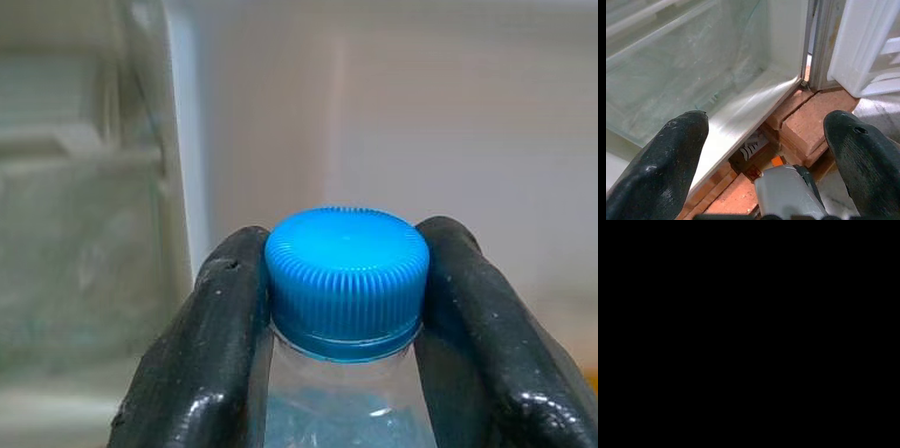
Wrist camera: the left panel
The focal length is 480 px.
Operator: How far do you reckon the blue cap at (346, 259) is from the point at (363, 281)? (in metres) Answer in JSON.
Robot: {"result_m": 0.006}
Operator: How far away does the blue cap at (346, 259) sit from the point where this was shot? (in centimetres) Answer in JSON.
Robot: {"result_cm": 7.9}
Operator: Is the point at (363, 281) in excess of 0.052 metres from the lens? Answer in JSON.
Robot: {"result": true}
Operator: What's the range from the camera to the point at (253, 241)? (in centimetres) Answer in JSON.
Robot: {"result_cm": 8.9}
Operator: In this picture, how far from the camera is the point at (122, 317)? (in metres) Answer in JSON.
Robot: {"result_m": 0.468}
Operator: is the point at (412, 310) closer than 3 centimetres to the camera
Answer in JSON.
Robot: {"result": false}
